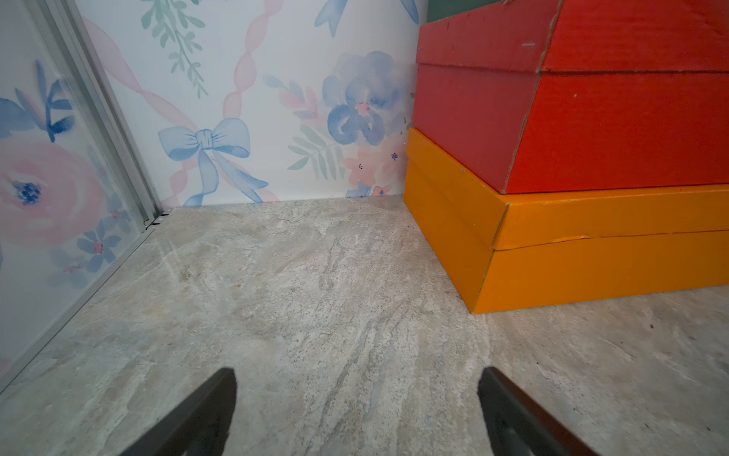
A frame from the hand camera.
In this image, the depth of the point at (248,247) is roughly 34 centimetres.
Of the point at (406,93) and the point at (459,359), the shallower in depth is the point at (459,359).
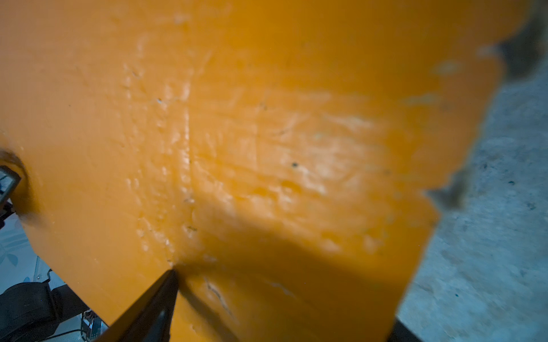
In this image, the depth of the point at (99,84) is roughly 8 centimetres.
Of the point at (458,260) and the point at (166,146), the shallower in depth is the point at (166,146).
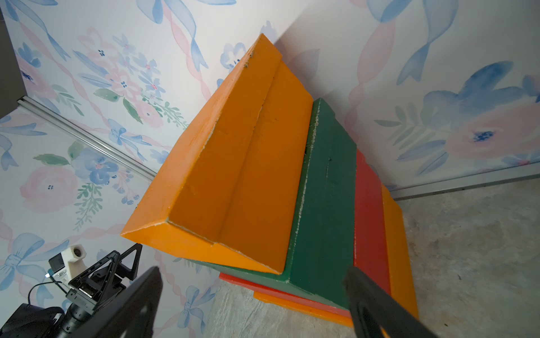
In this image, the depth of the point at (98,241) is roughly 68 centimetres.
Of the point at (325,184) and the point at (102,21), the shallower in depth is the point at (325,184).
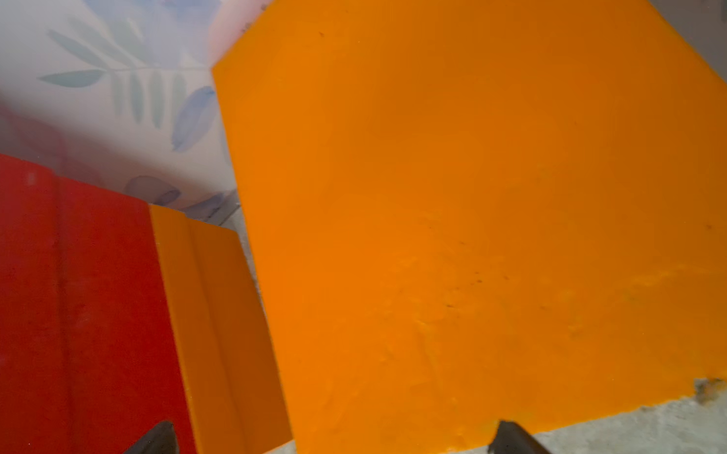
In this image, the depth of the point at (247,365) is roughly 31 centimetres.
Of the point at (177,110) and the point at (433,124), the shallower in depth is the point at (433,124).
